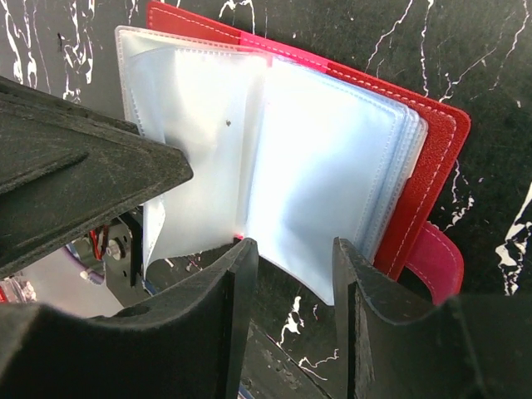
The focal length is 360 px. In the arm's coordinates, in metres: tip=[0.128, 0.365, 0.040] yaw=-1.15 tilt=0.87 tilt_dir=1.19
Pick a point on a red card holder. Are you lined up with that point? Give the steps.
Red card holder: pixel (415, 244)
Going straight down, the gripper lands at: (310, 237)
Gap right in the picture ≈ 0.044 m
Gap up in the picture ≈ 0.005 m
Picture right, in the arm's axes = (cos(yaw), sin(yaw)) = (cos(-1.15), sin(-1.15)) = (0.408, -0.913)
Picture up, in the arm's axes = (-sin(yaw), cos(yaw)) = (0.913, 0.408)
Move = gap right × picture right + gap up × picture up = 0.044 × (0.408, -0.913) + 0.005 × (0.913, 0.408) = (0.023, -0.038) m
Target = tip + move = (0.128, 0.365) + (0.023, -0.038) = (0.151, 0.327) m
Length of the move = √(0.023² + (-0.038)²) = 0.044 m
Lined up (within 0.02 m)? 0.044 ≥ 0.02, so no
